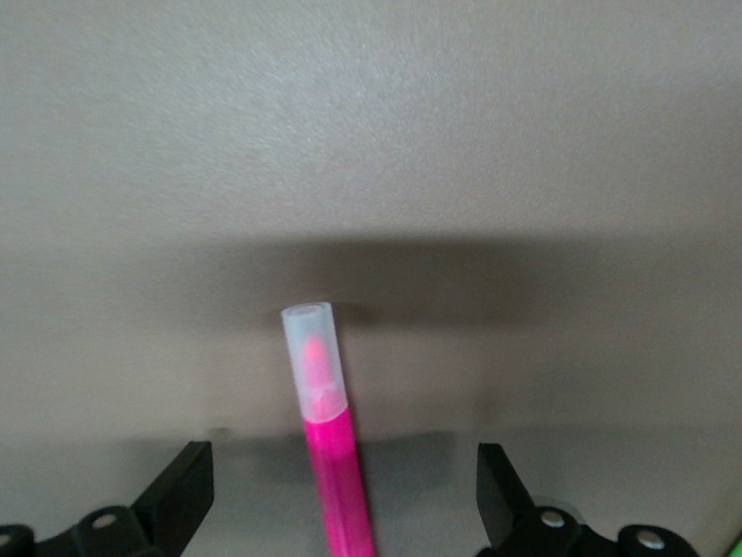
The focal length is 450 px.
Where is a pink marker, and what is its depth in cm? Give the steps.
Location: (307, 322)
Edges: (306, 436), (351, 428)
Size in the image = sqrt((351 - 306)^2 + (436 - 428)^2) = 46 px
Actual size: about 1.5 cm
Distance = focal length * actual size / size in the image = 450 * 1.5 / 46 = 14.7 cm
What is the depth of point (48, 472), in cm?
16.3
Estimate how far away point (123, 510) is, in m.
0.108
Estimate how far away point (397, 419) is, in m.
0.158
